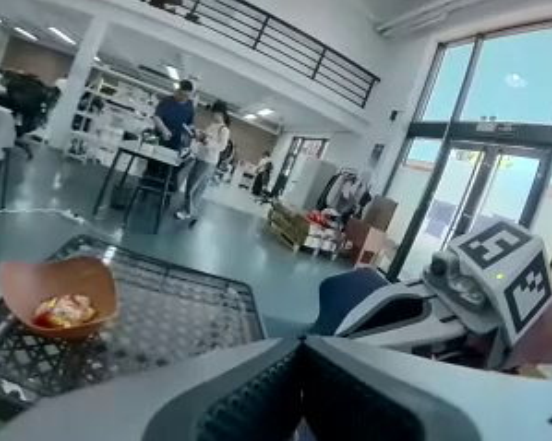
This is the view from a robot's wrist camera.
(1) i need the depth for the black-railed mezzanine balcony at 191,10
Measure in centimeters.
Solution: Approximately 408.9 cm.
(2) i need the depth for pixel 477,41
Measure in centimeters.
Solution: Approximately 337.2 cm.
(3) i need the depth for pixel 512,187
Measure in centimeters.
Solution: Approximately 270.8 cm.
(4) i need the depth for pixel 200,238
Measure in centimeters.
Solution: Approximately 313.4 cm.
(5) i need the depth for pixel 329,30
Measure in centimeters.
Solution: Approximately 471.3 cm.
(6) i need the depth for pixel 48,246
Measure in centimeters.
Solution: Approximately 173.3 cm.
